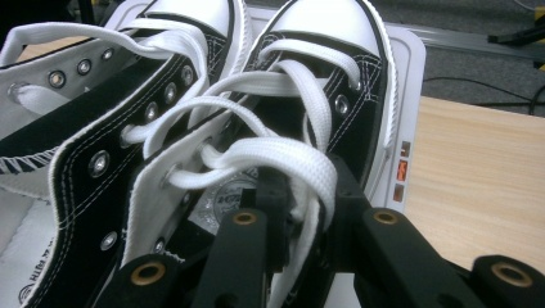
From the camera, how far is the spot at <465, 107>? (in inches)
13.8 inches.
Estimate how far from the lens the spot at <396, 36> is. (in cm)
It's roughly 19.2 centimetres from the lens.
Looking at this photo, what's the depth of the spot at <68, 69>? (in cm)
It's roughly 13.1 centimetres from the lens.
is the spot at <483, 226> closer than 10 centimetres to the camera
nope
